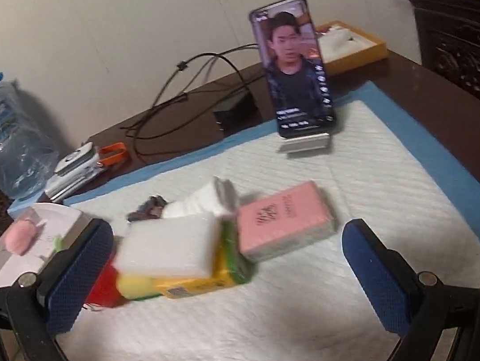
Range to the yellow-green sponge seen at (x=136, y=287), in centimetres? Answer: 20.3
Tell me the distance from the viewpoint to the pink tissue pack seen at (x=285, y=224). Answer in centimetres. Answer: 19.7
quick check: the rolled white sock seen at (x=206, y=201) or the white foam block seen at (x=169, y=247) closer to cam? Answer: white foam block
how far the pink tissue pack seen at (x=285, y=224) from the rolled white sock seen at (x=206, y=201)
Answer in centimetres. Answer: 7.3
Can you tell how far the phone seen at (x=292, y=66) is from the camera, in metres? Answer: 0.302
